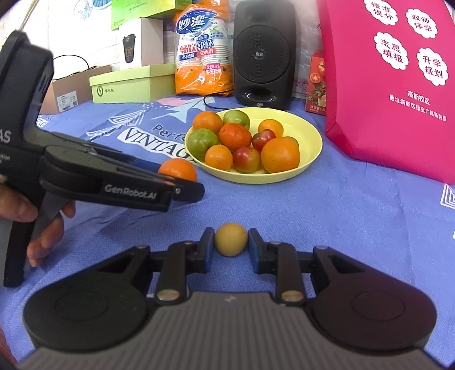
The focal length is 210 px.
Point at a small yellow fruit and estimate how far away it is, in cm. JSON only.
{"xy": [231, 239], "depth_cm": 12.8}
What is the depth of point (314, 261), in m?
0.085
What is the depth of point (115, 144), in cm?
29.7
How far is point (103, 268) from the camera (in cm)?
6.7
